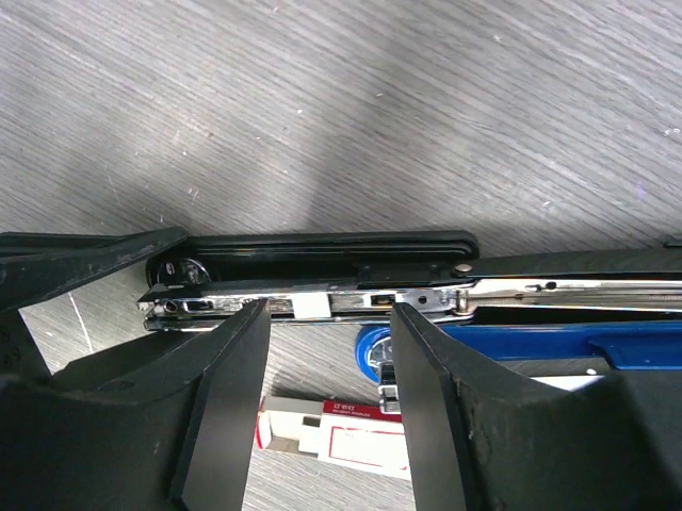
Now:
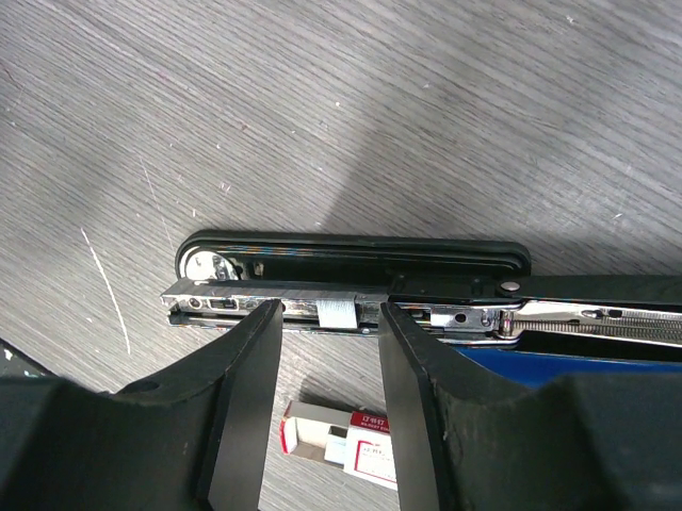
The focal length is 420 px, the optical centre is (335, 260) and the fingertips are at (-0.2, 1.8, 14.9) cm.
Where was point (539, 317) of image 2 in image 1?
[490, 294]
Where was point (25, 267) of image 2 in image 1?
out of view
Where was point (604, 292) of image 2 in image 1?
[541, 267]
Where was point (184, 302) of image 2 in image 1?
[160, 308]
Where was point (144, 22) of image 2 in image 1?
[107, 35]
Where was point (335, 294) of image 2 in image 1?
[308, 288]
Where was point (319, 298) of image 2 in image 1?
[293, 293]
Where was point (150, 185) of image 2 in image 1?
[116, 193]
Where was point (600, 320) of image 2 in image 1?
[539, 293]
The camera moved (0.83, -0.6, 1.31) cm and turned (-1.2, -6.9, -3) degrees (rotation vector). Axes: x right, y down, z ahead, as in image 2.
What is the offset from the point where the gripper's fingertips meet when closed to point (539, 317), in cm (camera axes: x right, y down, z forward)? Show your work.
Match in image 1: (490, 294)
Lens distortion: small
With the camera's turn undone = (490, 294) rotated by (1.2, 6.9, 3) degrees = (548, 297)
Shift in y = 297 - 317 = -20 px
Pixels from centre = 297 - 260 = 37 px
Depth = (focal length * move down - pixels from centre * move ahead) / shift = (420 * (-0.6) - 37 * 1.31) / (-20) = (-252 - 48.47) / (-20) = -300.47 / (-20) = 15.0 cm
Right of the camera = (x - centre x) * depth / focal length = (539 - 335) * 15.0 / 420 = 7.3 cm
Down from the camera = (y - centre y) * depth / focal length = (317 - 260) * 15.0 / 420 = 2.0 cm
Offset = (right, down, depth) - fingertips = (7.3, 2.0, 15.0) - (-0.2, 1.8, 14.9) = (7.5, 0.2, 0.1) cm
Between the fingers? no
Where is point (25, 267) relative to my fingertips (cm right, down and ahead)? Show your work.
Match in image 1: out of view, so can't triangulate
Estimated depth: about 24.7 cm
Right of the camera: about -18.5 cm
Down from the camera: about 0.4 cm
Offset = (right, down, depth) - fingertips = (-18.5, 0.4, 24.7) - (-0.2, 1.8, 14.9) = (-18.3, -1.4, 9.8) cm
Between the fingers? no
